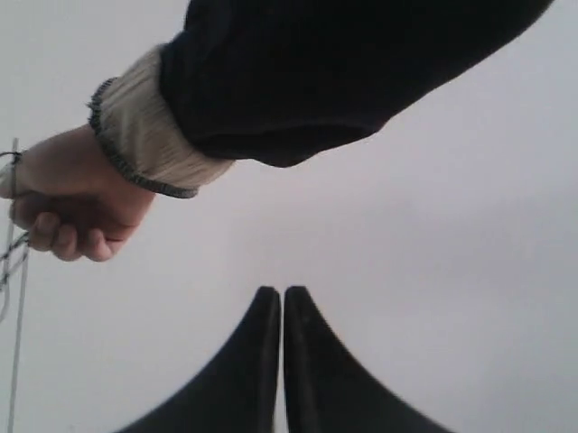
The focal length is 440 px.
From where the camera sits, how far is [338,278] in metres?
0.641

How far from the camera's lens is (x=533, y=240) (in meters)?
0.654

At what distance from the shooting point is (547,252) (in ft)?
2.151

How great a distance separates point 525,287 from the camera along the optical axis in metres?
0.654

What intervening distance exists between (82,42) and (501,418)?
77.1 centimetres

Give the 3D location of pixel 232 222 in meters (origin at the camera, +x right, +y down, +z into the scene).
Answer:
(-0.079, 0.034, 0.634)

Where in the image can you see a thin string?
(19,307)

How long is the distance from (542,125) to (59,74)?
667 millimetres

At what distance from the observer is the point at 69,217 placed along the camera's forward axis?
11.65 inches

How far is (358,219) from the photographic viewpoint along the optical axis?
643mm

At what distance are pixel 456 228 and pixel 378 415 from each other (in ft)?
2.070

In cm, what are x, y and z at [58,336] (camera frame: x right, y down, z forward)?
(-31.5, 18.9, 61.8)

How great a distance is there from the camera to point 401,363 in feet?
2.110

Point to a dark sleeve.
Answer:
(343, 63)

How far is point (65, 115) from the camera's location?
0.567 meters

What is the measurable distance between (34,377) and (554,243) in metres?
0.758
